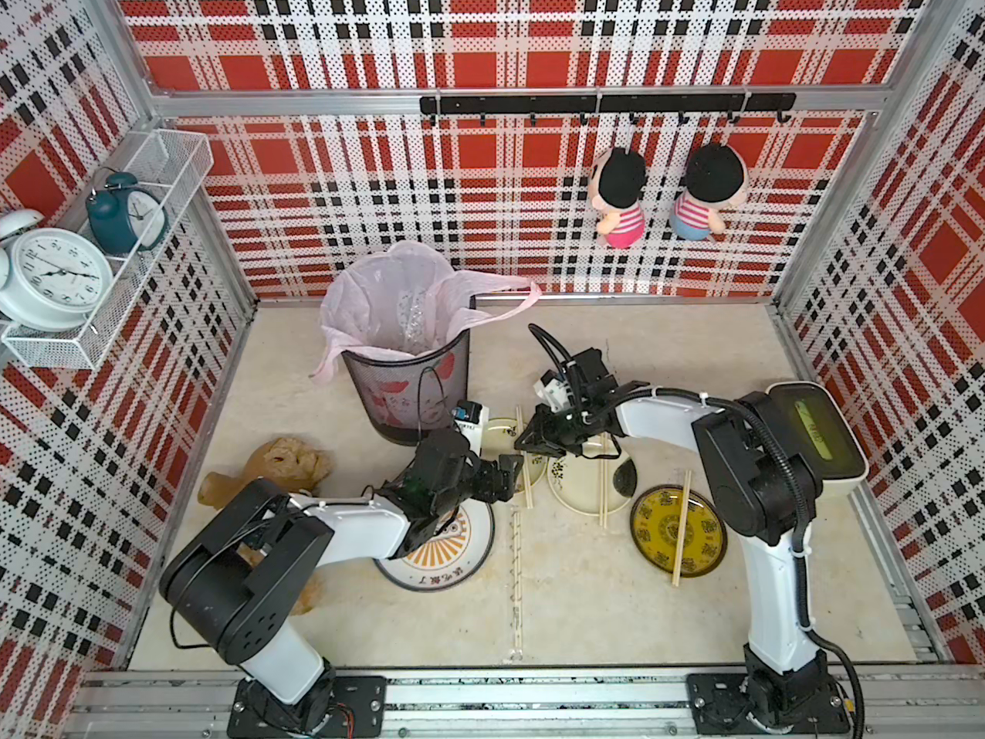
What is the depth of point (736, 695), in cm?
75.0
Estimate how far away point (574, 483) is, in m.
0.95
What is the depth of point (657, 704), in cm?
76.5
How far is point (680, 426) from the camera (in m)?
0.65
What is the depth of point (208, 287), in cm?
113.4
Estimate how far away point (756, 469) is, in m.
0.56
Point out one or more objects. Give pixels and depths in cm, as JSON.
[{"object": "pink plastic bin liner", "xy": [392, 300], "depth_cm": 96.7}, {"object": "teal alarm clock", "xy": [143, 221], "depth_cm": 76.2}, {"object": "doll with striped shirt", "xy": [695, 217], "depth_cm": 100.7}, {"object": "doll with pink dress", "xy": [622, 225], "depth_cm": 100.5}, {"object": "aluminium base rail", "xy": [450, 736], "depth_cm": 73.8}]
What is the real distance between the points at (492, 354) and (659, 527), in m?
0.45
